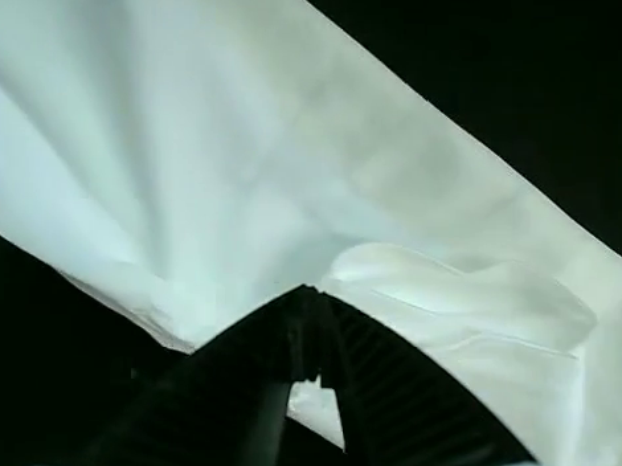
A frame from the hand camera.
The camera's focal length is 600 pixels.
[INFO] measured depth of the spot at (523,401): 0.246 meters
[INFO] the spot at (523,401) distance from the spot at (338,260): 0.097 meters
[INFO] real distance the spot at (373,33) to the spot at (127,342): 0.155 meters
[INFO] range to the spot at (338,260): 0.234 meters
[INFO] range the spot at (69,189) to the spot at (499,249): 0.168 meters
